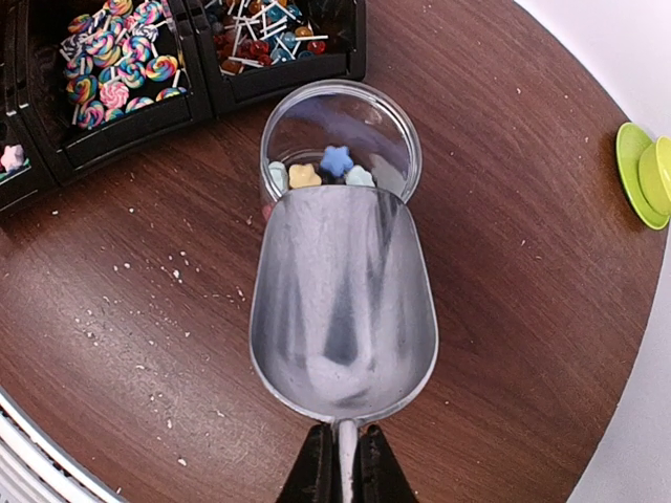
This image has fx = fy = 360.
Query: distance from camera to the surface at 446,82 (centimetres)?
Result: Roughly 31.0 centimetres.
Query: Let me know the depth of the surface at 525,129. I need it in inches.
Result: The depth is 12.8 inches.
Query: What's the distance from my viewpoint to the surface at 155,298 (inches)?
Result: It's roughly 9.1 inches from the lens.
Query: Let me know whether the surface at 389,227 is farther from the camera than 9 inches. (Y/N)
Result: N
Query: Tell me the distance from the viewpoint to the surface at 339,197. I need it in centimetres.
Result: Somewhere near 13.3 centimetres.
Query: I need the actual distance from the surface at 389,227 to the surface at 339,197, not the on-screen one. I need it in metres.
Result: Roughly 0.022 metres.
